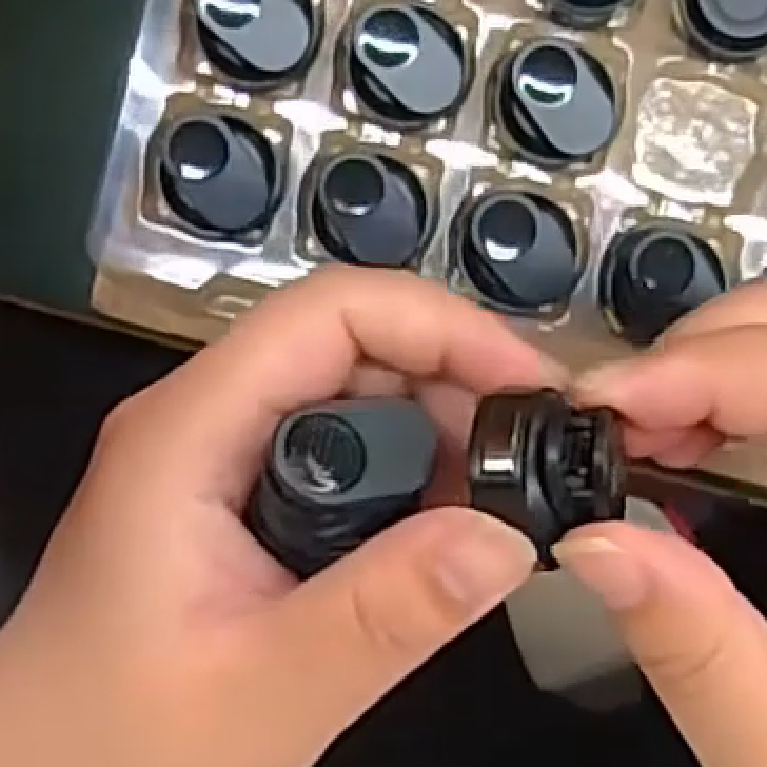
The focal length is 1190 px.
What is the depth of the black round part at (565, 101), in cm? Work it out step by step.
Edge pixels: (558, 39), (558, 161)
True size: about 2.9 cm
Apparent size = 161 - 39 = 122 px
Distance from the camera = focal length * true size / apparent size = 1190 * 2.9 / 122 = 28.3 cm
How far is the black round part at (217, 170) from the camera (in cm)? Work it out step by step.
Edge pixels: (223, 116), (224, 237)
True size: about 2.9 cm
Apparent size = sqrt((224 - 223)^2 + (237 - 116)^2) = 121 px
Distance from the camera = focal length * true size / apparent size = 1190 * 2.9 / 121 = 28.5 cm
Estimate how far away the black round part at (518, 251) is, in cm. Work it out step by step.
Edge pixels: (517, 190), (517, 310)
True size: about 2.9 cm
Apparent size = 310 - 190 = 120 px
Distance from the camera = focal length * true size / apparent size = 1190 * 2.9 / 120 = 28.8 cm
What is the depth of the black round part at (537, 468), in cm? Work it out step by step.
Edge pixels: (547, 388), (547, 569)
True size: about 2.9 cm
Apparent size = 569 - 388 = 181 px
Distance from the camera = focal length * true size / apparent size = 1190 * 2.9 / 181 = 19.1 cm
